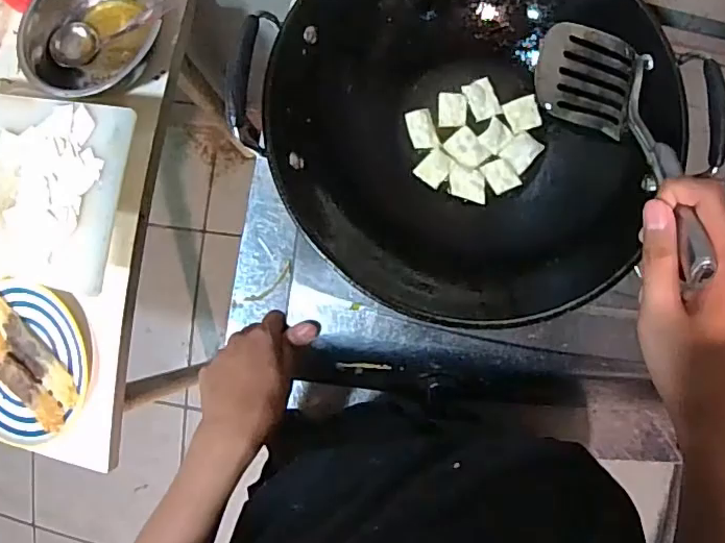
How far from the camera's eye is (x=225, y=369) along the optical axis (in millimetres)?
491

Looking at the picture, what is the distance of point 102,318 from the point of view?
68.9cm

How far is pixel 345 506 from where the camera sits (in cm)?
39.6

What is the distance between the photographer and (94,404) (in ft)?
2.230

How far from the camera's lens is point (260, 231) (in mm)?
670

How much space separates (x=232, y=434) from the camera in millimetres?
449

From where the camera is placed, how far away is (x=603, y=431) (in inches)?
25.20

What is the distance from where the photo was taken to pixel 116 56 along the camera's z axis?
69.8 cm

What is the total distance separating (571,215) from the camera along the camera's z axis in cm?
48.0
